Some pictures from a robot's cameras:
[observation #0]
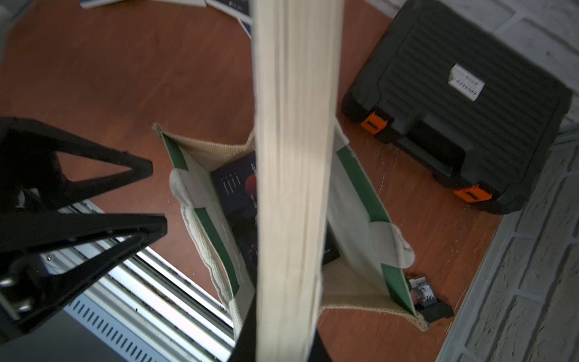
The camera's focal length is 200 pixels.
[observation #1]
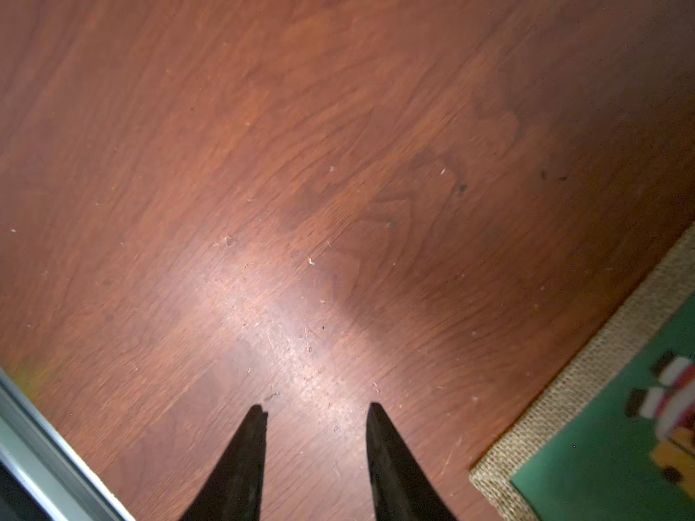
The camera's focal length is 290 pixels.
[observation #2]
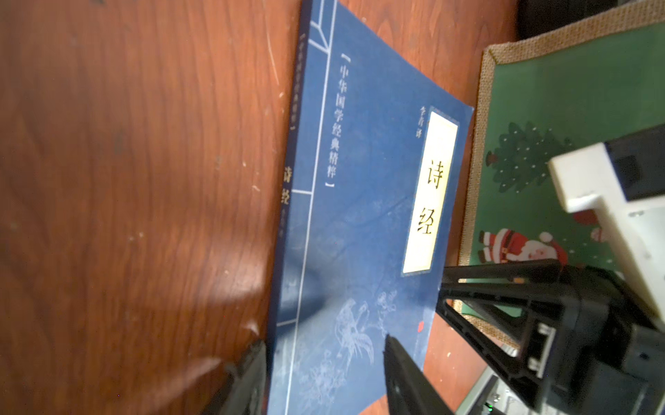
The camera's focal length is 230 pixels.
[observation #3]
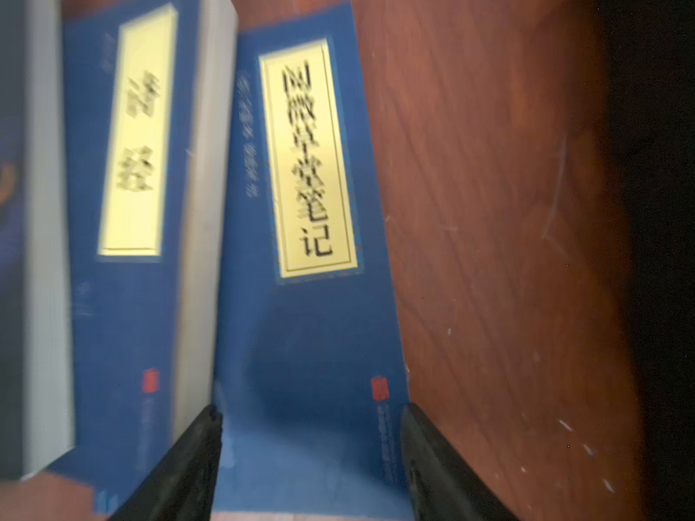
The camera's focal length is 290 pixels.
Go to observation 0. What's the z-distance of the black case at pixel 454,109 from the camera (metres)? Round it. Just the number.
0.37

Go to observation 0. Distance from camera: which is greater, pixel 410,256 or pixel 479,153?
pixel 479,153

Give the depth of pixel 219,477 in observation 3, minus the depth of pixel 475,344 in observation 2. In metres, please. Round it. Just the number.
-0.06

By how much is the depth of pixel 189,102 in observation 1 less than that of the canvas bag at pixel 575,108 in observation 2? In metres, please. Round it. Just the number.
0.03

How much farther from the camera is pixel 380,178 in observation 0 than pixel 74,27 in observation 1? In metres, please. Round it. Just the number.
0.29

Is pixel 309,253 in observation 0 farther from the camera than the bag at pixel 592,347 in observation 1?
Nope.

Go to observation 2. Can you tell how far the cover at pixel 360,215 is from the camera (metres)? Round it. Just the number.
0.11

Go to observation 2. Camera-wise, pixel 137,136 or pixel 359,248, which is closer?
pixel 137,136

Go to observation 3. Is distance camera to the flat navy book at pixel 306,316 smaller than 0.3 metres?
Yep.

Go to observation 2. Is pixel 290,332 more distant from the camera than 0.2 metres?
Nope.

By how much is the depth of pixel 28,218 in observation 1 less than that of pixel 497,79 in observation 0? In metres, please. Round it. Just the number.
0.24

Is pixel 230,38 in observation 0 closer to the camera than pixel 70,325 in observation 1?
Nope.

